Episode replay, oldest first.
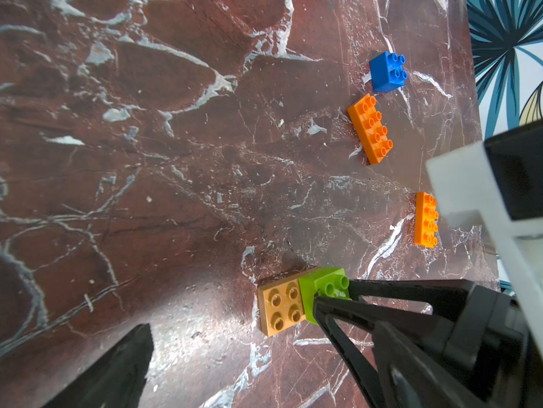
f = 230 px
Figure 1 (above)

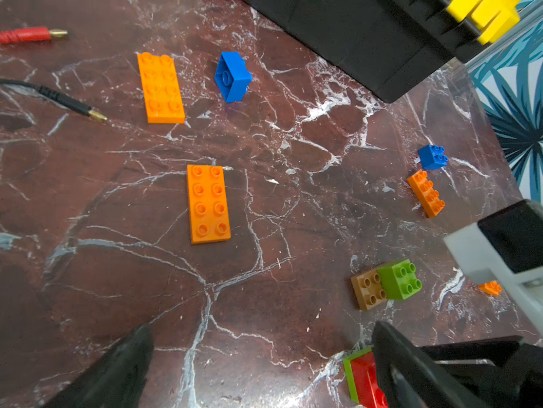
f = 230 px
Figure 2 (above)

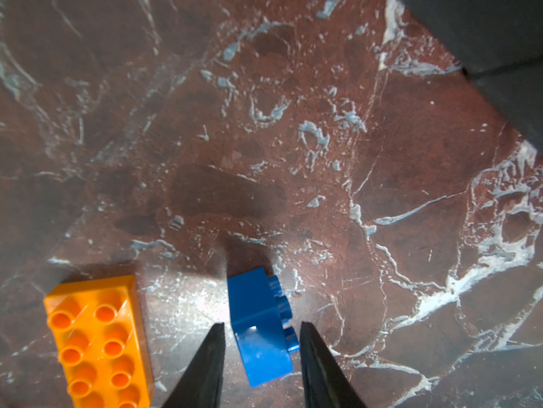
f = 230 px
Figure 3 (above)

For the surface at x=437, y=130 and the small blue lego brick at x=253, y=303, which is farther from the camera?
The surface at x=437, y=130 is further away.
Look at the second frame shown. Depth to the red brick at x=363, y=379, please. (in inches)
7.9 inches or so.
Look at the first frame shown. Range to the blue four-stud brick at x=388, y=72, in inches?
About 10.0 inches from the camera.
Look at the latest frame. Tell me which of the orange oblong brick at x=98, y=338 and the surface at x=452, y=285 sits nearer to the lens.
The orange oblong brick at x=98, y=338 sits closer.
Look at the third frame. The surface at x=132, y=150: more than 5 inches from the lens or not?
No
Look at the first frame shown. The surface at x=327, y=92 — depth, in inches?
Estimated at 8.9 inches.
